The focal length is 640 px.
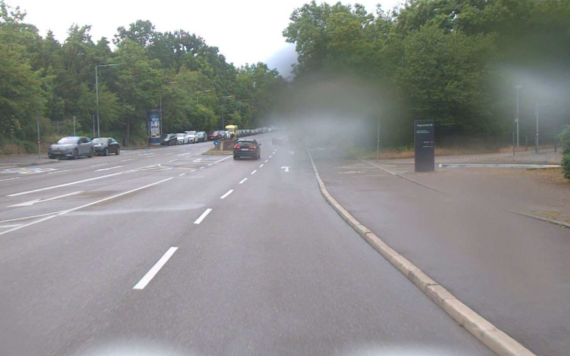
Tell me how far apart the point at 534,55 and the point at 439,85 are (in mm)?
6213

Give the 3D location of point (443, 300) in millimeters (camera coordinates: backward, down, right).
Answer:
(-6746, 1218, 1654)

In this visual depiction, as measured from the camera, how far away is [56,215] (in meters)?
13.7

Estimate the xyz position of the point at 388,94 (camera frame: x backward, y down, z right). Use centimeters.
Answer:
(-4274, -535, 697)

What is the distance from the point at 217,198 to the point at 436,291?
39.4 feet

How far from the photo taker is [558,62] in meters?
21.1

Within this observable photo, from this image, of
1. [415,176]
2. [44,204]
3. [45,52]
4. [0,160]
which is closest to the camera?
[44,204]

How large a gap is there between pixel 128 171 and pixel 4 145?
20467mm

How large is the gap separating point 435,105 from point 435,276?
3668 cm

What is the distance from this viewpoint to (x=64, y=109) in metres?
61.8

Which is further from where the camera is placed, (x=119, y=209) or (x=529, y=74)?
(x=529, y=74)

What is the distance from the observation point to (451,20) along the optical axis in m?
46.7

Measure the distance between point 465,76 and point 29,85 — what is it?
33023mm

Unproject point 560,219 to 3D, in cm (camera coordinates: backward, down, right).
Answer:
(-1143, 69, 487)

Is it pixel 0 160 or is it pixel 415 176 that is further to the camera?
pixel 0 160

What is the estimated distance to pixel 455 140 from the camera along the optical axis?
48.0 m

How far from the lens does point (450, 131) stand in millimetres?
49695

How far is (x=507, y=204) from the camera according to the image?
1446 centimetres

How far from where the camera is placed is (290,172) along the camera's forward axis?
31.8 metres

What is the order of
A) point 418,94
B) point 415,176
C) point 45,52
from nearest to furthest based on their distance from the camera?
point 415,176 < point 418,94 < point 45,52

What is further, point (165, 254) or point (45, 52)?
point (45, 52)

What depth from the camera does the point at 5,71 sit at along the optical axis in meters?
47.0

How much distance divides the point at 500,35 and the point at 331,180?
27229 millimetres
